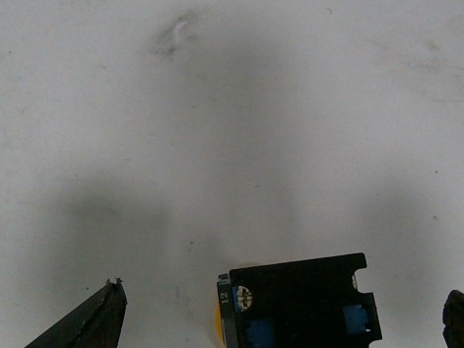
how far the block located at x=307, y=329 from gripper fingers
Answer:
Looks like 1.7 centimetres.
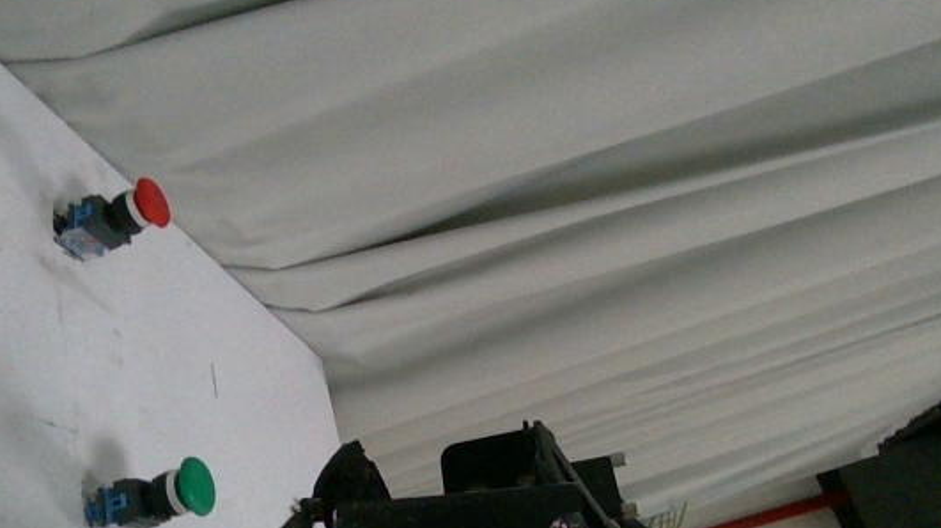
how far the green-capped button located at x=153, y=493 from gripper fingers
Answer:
Looks like 37.5 centimetres.
